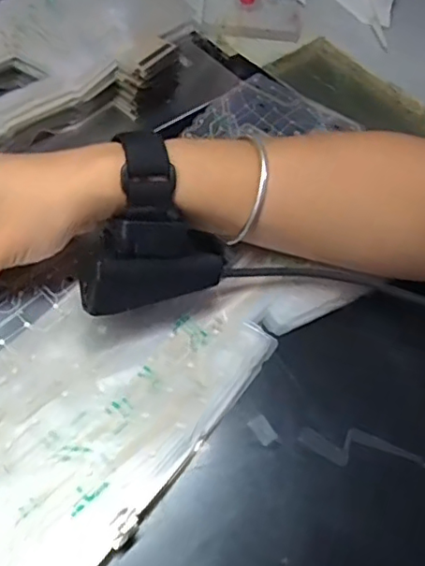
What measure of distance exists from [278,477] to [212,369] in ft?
0.199

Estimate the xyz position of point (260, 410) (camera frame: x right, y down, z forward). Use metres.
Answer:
(0.025, 0.065, 0.313)

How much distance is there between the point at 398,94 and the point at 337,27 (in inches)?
3.71

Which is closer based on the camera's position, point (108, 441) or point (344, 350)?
point (108, 441)

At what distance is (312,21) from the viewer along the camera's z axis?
0.509m

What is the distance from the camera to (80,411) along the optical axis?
288 mm

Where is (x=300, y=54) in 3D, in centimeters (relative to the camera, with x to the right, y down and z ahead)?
(7.5, -19.4, 48.0)

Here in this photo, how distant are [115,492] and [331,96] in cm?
33.9

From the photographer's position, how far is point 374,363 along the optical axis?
0.342 m

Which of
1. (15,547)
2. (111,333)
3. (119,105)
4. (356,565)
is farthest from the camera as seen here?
(119,105)

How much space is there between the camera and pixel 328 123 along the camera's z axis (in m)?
0.426

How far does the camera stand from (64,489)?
0.266 metres

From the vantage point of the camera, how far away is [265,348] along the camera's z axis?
1.072 ft

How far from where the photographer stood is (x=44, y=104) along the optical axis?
37.2 cm

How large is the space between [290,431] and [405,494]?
0.060 metres

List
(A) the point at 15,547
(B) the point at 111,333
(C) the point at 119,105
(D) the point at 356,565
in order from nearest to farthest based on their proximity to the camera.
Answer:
(A) the point at 15,547 < (D) the point at 356,565 < (B) the point at 111,333 < (C) the point at 119,105

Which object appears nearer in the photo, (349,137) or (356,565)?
(356,565)

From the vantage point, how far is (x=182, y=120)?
0.410 meters

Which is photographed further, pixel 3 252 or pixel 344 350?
pixel 344 350

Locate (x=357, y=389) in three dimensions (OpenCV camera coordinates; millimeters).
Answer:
(78, 57, 331)

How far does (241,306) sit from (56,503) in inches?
5.41

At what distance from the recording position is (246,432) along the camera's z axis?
307 millimetres

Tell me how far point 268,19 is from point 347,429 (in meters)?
0.354
